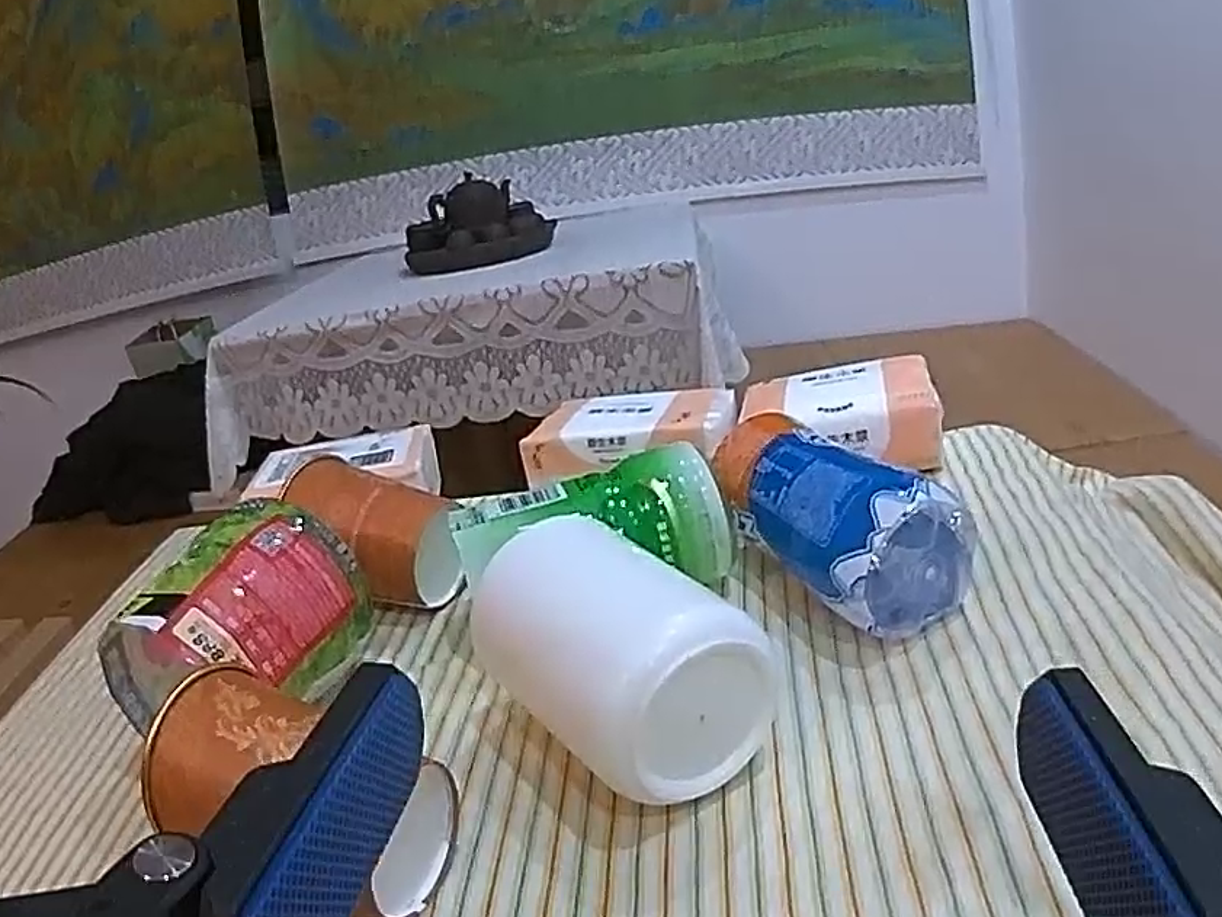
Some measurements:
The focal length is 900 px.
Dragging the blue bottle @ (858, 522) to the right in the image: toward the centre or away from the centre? Away from the centre
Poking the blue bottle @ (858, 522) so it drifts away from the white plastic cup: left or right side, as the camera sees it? Left
